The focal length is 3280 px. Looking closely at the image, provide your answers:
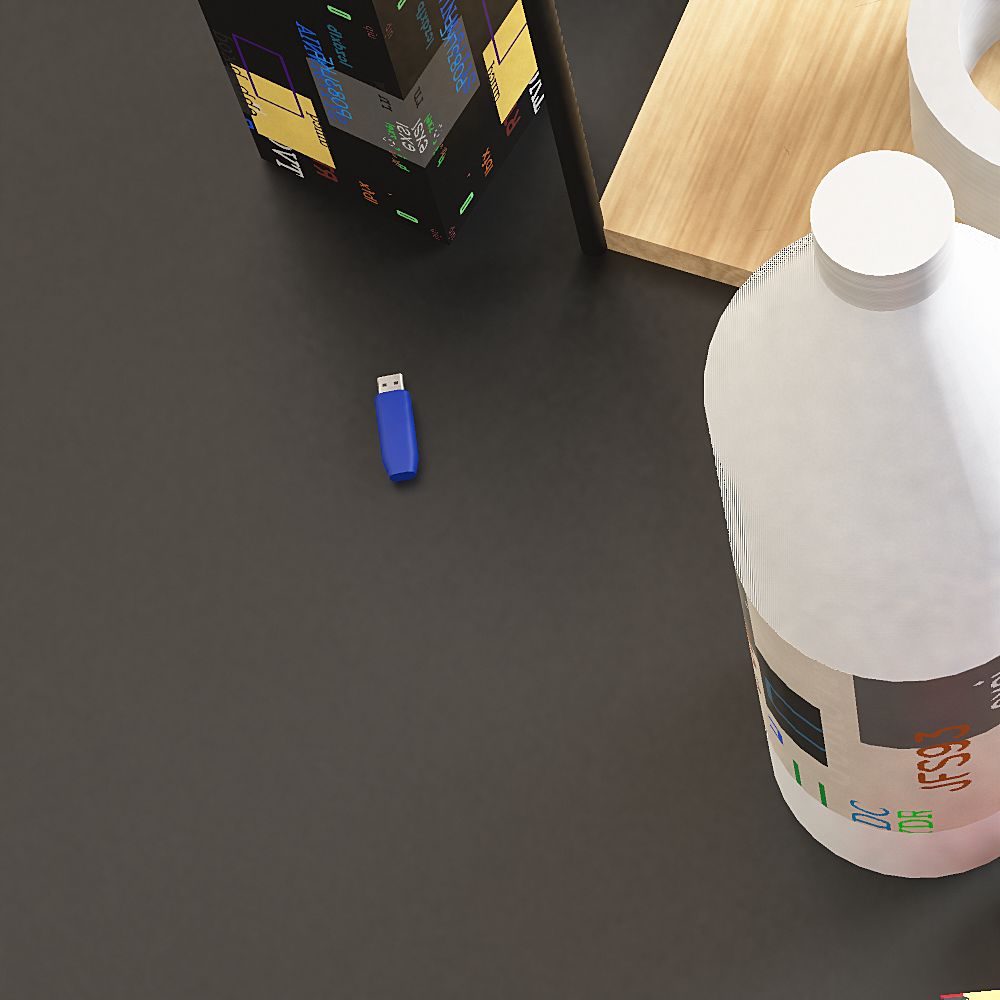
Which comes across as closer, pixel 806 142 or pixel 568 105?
pixel 568 105

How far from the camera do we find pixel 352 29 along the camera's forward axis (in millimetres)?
952

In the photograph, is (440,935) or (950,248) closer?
(950,248)

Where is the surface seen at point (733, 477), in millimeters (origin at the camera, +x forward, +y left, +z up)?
(751, -53, 5)

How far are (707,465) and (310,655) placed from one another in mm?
135

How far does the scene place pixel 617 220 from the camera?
1.036m

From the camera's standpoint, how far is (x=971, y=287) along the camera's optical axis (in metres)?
0.709

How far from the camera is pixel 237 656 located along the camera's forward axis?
3.302 ft

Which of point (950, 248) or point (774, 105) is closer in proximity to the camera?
point (950, 248)

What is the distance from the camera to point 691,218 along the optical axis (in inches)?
40.66

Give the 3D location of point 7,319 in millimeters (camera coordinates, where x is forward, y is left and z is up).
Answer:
(1068, 160, 59)

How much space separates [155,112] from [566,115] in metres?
0.184

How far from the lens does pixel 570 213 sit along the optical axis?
1.055m

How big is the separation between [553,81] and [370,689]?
0.192 metres

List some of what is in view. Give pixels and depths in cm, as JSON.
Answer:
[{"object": "bottle", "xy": [872, 515], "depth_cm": 73.2}]

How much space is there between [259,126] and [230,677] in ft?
0.598

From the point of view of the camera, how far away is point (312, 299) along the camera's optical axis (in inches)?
41.54

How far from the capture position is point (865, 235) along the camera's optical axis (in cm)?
68.4
